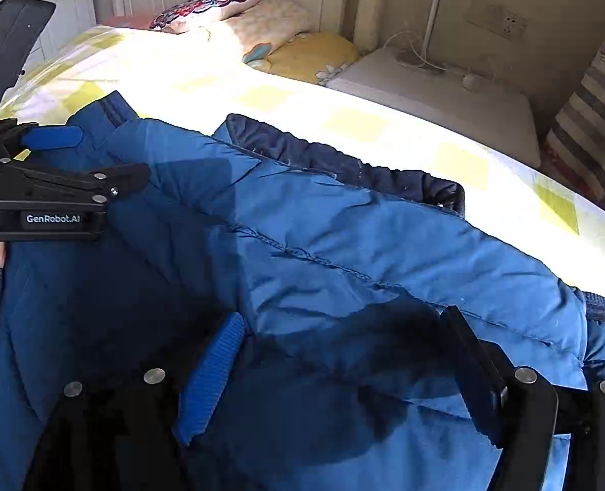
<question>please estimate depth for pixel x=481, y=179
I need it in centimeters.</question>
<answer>24.9 cm</answer>
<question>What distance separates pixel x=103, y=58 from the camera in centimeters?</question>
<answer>33.3 cm</answer>
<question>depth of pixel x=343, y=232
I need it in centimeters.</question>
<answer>14.0 cm</answer>
